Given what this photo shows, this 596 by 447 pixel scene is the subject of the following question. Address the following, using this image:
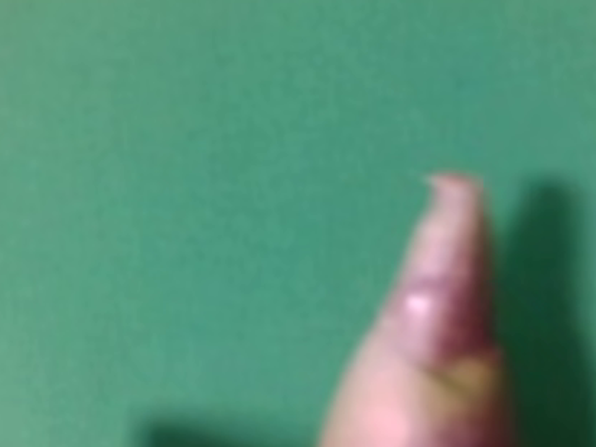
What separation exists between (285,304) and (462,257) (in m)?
0.03

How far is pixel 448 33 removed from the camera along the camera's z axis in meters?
0.11

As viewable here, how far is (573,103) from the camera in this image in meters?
0.11

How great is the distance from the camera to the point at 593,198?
0.11 m

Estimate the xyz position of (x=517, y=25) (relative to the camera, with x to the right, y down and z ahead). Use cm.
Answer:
(2.7, -2.4, 10.9)

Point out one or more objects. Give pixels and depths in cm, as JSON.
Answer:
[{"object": "eggplant", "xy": [422, 430], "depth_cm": 10.6}]

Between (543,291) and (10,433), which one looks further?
(10,433)

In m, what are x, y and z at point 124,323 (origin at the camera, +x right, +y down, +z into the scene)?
(-0.025, 0.015, 0.127)

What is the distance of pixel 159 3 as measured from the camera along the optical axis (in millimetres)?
119

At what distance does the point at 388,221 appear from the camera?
116 millimetres

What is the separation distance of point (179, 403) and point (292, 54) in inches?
2.07

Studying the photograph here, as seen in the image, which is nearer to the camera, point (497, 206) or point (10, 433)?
point (497, 206)

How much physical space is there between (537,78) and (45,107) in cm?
6.7

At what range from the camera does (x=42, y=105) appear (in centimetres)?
12.5

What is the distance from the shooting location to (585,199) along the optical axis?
0.360 feet

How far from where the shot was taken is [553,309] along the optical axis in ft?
0.37

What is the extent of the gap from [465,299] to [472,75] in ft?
0.09

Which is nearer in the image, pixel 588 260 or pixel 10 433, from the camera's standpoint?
pixel 588 260
